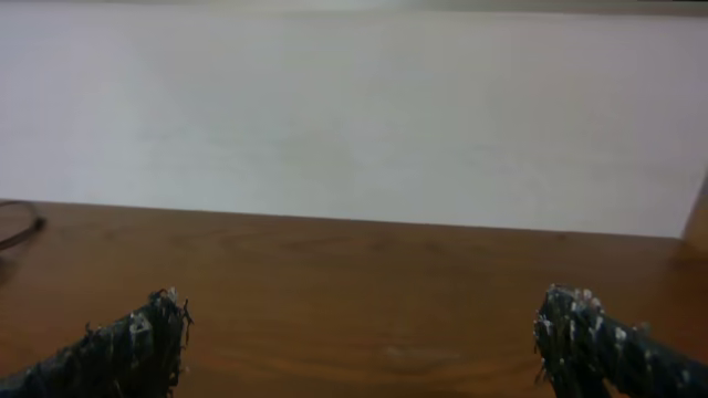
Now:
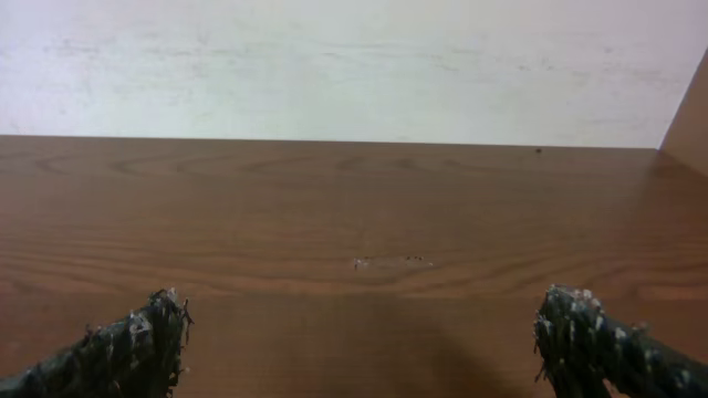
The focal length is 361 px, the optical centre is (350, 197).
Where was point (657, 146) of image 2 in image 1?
[678, 235]
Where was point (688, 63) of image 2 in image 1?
[702, 162]
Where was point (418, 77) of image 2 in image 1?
[445, 168]
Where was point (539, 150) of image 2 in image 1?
[563, 237]
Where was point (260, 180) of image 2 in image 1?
[300, 260]
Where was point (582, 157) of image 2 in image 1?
[603, 245]
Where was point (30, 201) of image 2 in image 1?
[102, 272]
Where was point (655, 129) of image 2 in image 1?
[673, 220]
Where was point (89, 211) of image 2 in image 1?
[151, 285]
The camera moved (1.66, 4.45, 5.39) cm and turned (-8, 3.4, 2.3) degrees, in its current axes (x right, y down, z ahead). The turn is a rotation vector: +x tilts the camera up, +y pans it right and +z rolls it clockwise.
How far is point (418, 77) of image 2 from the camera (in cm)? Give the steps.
Match in image 1: (445, 168)
Lens distortion: small
Without the rotation = (445, 168) rotated by (8, -3.4, -2.3) degrees = (422, 114)
Shift in y = 114 - 77 = 37 px
Pixels from centre = 114 - 197 = -83 px
Depth = (focal length × move down - pixels from centre × move ahead) / shift = (361 × 4.45 - (-83) × 5.39) / 37 = (1606.45 - (-447.37)) / 37 = 2053.82 / 37 = 55.5 cm
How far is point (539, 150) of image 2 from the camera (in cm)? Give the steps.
Match in image 1: (563, 237)
Lens distortion: small
Without the rotation = (563, 237) rotated by (8, -3.4, -2.3) degrees = (535, 178)
Shift in y = 178 - 150 = 28 px
Pixels from centre = 178 - 197 = -19 px
Depth = (focal length × move down - pixels from centre × move ahead) / shift = (361 × 4.45 - (-19) × 5.39) / 28 = (1606.45 - (-102.41)) / 28 = 1708.86 / 28 = 61.0 cm
